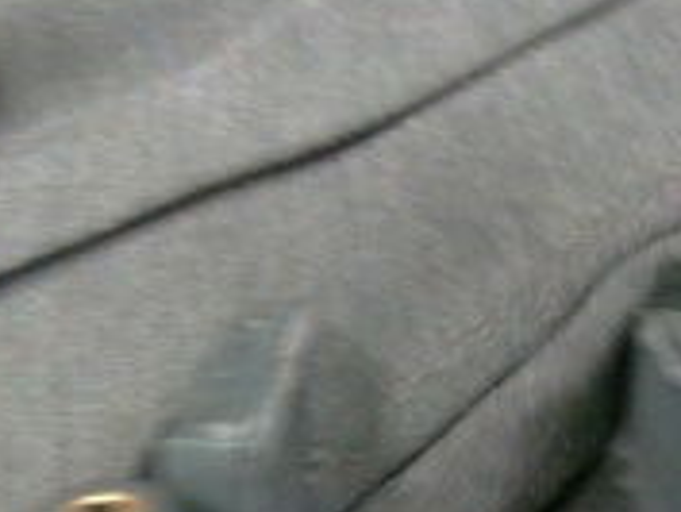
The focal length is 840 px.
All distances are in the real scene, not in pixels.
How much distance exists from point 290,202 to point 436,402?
1.71 inches

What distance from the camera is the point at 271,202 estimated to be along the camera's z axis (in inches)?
5.03

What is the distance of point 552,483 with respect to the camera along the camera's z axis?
3.66 inches

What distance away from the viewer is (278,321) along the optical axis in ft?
0.310

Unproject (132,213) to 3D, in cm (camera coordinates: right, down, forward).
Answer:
(-3.1, -0.6, 12.9)

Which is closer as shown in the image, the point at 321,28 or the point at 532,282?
the point at 532,282

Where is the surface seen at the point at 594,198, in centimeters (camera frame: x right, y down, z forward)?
(3.6, -0.8, 11.6)

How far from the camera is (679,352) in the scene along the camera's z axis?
85mm

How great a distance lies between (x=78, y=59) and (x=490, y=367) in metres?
0.098

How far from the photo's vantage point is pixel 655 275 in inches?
3.93

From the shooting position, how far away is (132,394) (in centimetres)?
10.9

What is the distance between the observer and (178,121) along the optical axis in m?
0.141

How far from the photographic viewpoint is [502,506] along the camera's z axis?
91 mm

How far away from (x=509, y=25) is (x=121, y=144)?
0.069 meters

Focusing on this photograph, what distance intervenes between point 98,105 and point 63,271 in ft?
0.114

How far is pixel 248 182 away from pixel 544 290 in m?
0.051

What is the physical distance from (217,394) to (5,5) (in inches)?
4.37

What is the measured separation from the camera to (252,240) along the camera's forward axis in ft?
0.402

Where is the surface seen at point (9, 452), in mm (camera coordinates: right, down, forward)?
(-41, 25, 105)

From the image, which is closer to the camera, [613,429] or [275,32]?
[613,429]
